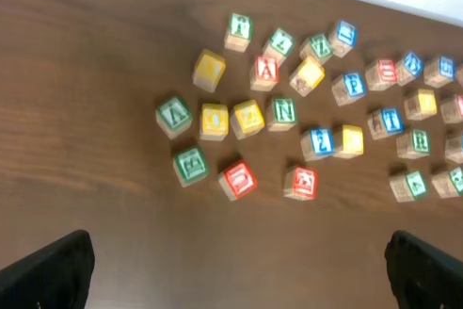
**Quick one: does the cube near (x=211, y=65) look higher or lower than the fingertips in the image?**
Higher

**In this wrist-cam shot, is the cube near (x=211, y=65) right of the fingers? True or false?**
False

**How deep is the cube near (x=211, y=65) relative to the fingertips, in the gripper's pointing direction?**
30.7 centimetres

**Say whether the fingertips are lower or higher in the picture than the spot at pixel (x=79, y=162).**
Lower

